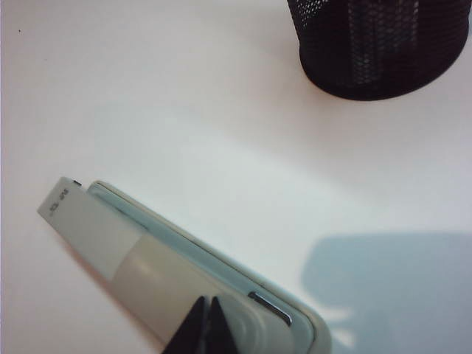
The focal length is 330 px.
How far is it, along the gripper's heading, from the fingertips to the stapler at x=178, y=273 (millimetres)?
About 20 mm
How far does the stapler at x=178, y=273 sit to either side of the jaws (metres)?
Left 0.013 m
